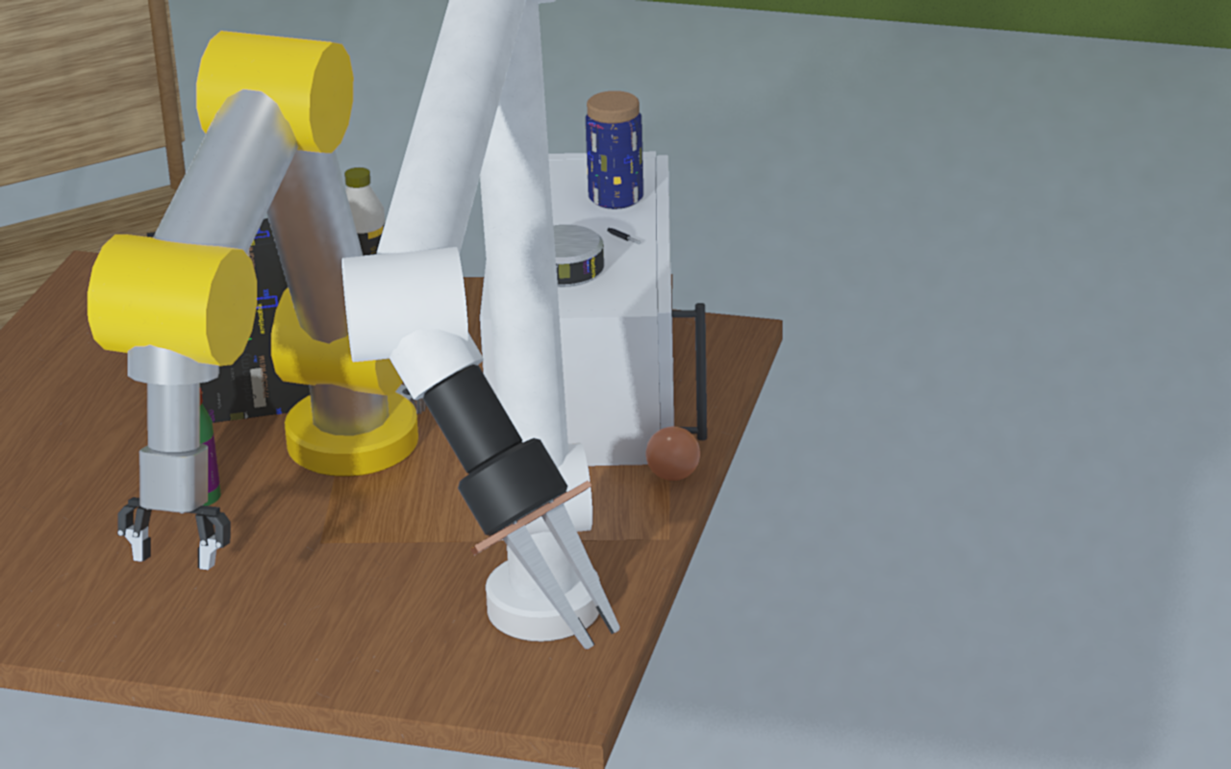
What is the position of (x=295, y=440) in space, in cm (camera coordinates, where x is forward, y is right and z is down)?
(285.9, -33.9, 6.0)

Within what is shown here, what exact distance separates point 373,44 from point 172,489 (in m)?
3.778

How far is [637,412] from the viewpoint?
2.826 m

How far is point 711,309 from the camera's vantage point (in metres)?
5.013

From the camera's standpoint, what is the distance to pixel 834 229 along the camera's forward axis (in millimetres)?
5280

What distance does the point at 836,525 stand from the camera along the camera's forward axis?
14.334 feet

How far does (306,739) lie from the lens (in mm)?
3920

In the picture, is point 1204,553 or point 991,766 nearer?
point 991,766

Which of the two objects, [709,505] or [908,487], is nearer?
[709,505]

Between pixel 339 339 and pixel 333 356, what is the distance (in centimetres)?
1.9

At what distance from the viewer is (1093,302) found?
499.3 centimetres

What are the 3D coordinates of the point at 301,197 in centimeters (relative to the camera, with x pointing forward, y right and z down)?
(264.5, -30.8, -18.4)

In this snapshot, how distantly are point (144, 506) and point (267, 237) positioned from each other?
1.575ft

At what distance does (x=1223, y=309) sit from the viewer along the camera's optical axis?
16.260 feet

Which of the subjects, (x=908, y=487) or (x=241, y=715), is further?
(x=908, y=487)

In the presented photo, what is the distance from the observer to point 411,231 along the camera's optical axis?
2155mm

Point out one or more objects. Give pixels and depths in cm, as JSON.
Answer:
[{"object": "jar", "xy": [615, 150], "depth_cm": 294.1}]

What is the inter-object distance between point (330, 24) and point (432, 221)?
164.78 inches
